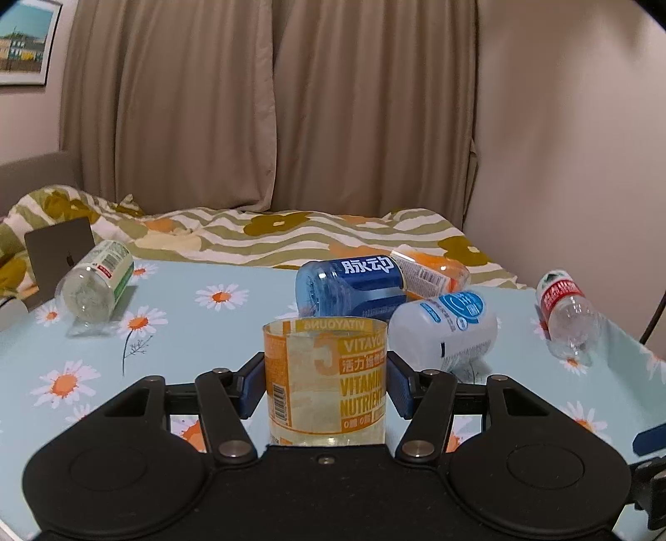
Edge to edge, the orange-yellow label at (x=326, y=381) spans 5 centimeters.
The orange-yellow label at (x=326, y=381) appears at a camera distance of 12 centimeters.
